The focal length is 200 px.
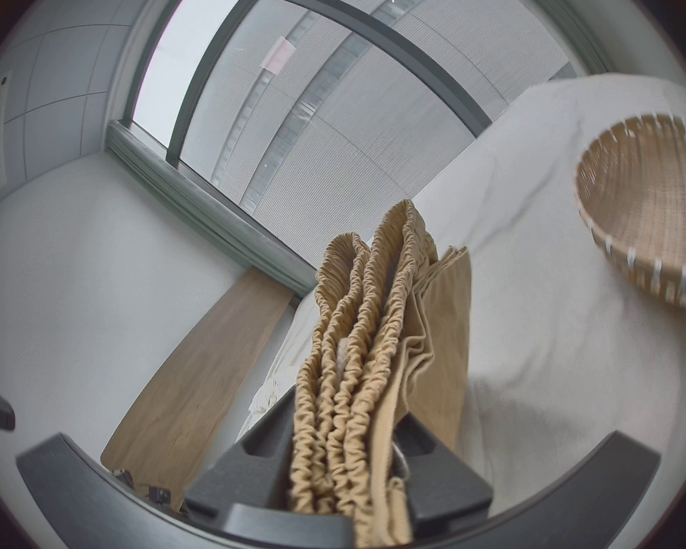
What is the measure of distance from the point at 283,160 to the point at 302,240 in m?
0.555

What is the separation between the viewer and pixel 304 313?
1.186m

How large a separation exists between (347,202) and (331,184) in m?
0.145

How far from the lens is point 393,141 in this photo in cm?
96.7

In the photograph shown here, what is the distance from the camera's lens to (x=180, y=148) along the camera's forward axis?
1.127m

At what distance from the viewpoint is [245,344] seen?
3.422 feet

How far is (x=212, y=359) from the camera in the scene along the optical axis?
2.882 feet

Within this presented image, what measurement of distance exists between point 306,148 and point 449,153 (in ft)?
2.685

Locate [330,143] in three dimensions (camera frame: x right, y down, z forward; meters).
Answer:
(-0.068, -0.752, 1.033)

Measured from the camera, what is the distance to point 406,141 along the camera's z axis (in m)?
0.955

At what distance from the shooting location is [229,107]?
94.8 centimetres

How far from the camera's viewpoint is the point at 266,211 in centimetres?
134.6

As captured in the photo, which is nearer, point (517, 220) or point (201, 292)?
point (517, 220)

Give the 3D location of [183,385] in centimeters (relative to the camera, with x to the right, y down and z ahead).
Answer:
(-75.5, 52.5, 70.8)

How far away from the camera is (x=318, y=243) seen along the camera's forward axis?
4.593ft

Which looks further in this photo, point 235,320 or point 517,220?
point 235,320

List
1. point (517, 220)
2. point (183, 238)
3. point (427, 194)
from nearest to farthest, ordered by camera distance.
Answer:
point (517, 220), point (427, 194), point (183, 238)

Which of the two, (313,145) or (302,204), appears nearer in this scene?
(313,145)

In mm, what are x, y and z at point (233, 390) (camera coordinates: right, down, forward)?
(-550, 583, 845)

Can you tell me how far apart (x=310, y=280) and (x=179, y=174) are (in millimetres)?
1258

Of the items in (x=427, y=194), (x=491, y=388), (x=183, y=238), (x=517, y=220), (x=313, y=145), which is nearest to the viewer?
(x=491, y=388)

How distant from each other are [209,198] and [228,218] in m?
0.211

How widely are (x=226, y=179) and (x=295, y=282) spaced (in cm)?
92.5
